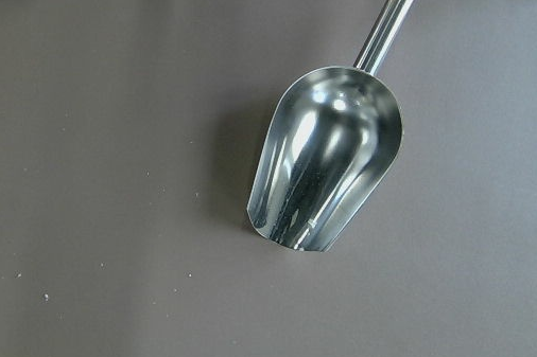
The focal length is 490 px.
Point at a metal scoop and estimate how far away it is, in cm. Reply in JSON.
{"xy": [335, 130], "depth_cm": 38.8}
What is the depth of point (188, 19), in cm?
41.9
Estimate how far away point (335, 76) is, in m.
0.377
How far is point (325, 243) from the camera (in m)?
0.377
